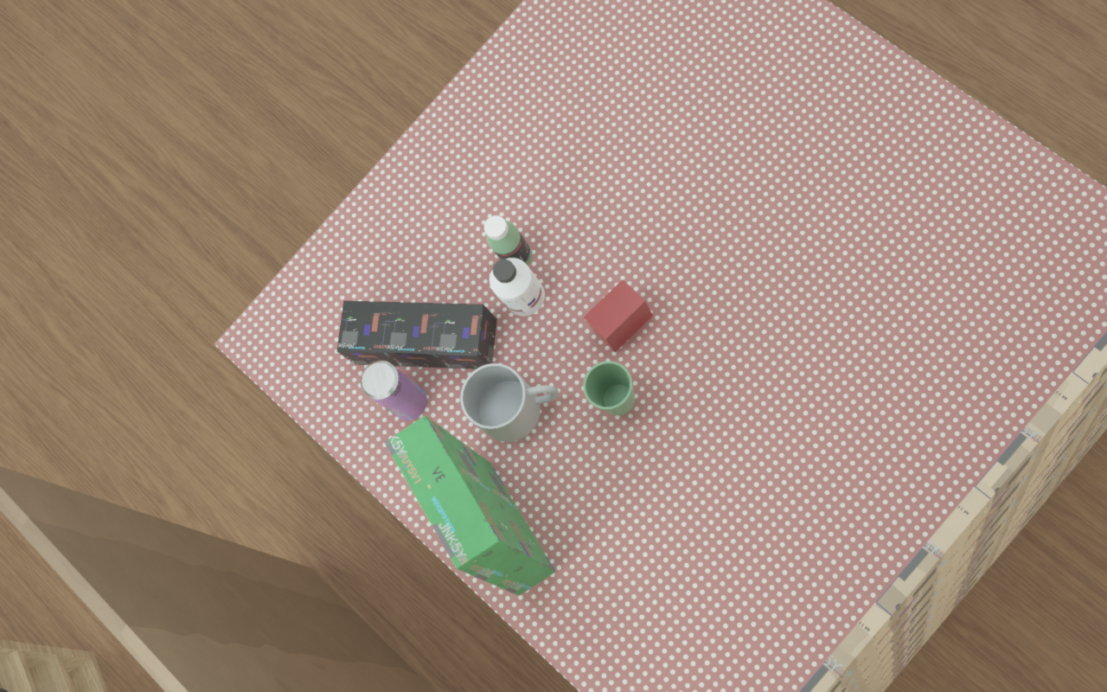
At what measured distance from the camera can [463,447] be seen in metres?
1.84

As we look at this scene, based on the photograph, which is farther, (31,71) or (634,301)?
(31,71)

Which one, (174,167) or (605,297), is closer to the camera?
(605,297)

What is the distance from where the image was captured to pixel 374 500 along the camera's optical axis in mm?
2990

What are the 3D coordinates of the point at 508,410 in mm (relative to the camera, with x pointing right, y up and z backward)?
(-61, -89, -1999)

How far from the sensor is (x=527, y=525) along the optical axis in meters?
1.95

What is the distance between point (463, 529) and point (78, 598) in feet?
5.61

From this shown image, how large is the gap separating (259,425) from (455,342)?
48.88 inches

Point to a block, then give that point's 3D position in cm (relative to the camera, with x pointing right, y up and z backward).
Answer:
(618, 316), at (8.7, 4.0, -193.2)

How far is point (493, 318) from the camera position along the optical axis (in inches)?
79.68

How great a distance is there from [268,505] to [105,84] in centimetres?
112.2

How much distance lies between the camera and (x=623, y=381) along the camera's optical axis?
6.417 ft

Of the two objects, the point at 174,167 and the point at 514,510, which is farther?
the point at 174,167

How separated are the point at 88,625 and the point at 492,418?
4.820 feet

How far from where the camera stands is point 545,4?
85.10 inches

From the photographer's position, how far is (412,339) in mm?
1984

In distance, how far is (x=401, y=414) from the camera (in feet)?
6.54

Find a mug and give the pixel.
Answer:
(502, 402)

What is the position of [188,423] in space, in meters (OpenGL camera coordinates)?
(-0.789, -0.167, -3.133)
